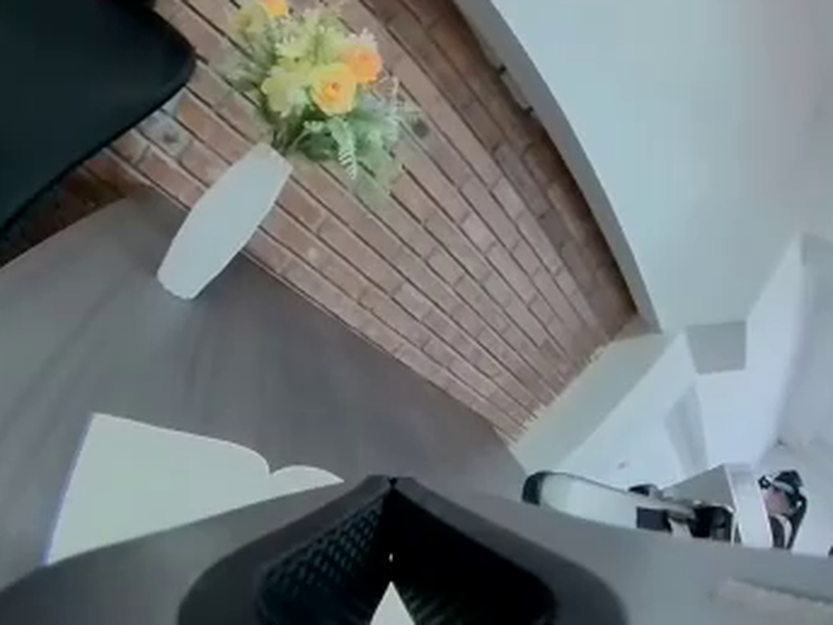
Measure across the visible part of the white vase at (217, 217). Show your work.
True size ≈ 8.0 cm
Endpoints: (196, 201), (249, 241)
Size in the image = √((249 − 196)² + (241 − 201)²) = 66 px
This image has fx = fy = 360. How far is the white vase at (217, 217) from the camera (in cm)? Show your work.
Distance = focal length × true size ÷ size in the image = 360 × 8.0 ÷ 66 = 43.6 cm
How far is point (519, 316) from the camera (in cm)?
100.6
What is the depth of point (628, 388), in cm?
111.9
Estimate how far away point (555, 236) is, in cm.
92.7
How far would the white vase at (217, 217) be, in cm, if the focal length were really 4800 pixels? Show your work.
Distance = focal length × true size ÷ size in the image = 4800 × 8.0 ÷ 66 = 581.8 cm
